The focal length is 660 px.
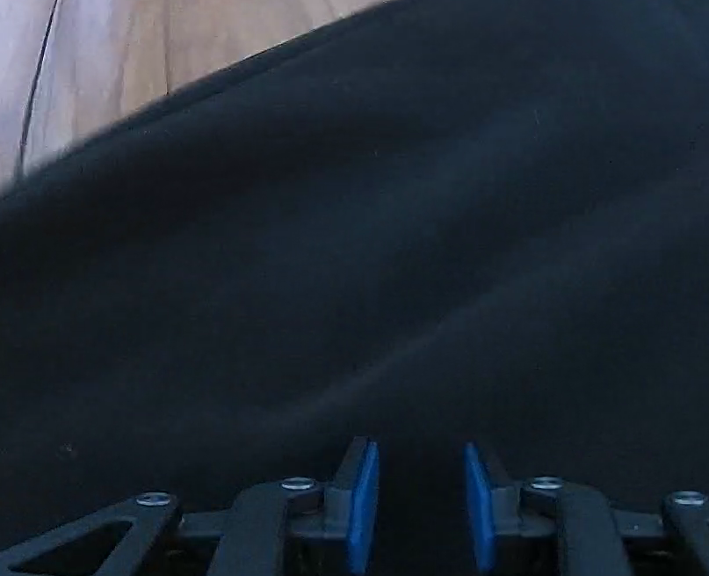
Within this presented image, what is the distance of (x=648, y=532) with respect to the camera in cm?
8.9

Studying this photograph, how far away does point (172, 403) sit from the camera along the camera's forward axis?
16.7 centimetres

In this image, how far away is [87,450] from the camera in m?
0.157

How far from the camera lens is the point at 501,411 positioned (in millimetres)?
169

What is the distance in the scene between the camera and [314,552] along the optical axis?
9.9cm

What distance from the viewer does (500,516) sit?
104 millimetres

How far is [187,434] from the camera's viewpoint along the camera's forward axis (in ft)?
0.531

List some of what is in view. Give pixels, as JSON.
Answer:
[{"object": "black garment", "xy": [321, 251]}]

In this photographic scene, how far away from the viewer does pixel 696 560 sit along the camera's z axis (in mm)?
74
